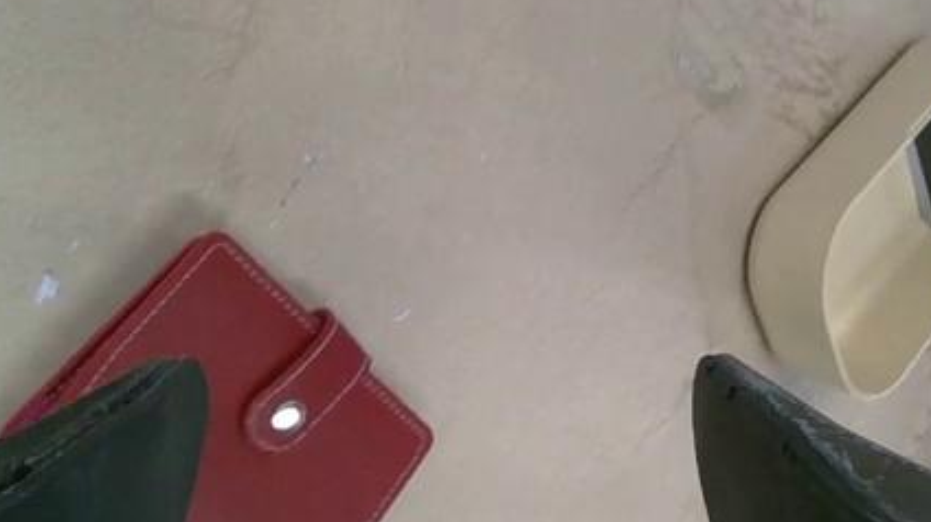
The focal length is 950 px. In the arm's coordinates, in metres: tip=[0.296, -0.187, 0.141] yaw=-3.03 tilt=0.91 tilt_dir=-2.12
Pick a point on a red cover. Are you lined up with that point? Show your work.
Red cover: pixel (304, 483)
Spot straight below the gripper: (166, 253)
Offset right in the image ≈ 0.034 m
Offset up in the image ≈ -0.070 m
Image right, in the arm's axes = (cos(yaw), sin(yaw)) = (cos(-3.03), sin(-3.03)) = (-0.994, -0.111)
Image up, in the arm's axes = (-sin(yaw), cos(yaw)) = (0.111, -0.994)
Move = offset right × image right + offset up × image up = 0.034 × (-0.994, -0.111) + (-0.070) × (0.111, -0.994) = (-0.042, 0.066) m
New position = tip + move = (0.296, -0.187) + (-0.042, 0.066) = (0.254, -0.121) m
Length of the move = √((-0.042)² + 0.066²) = 0.078 m
Lined up (within 0.02 m)? 0.078 ≥ 0.02, so no
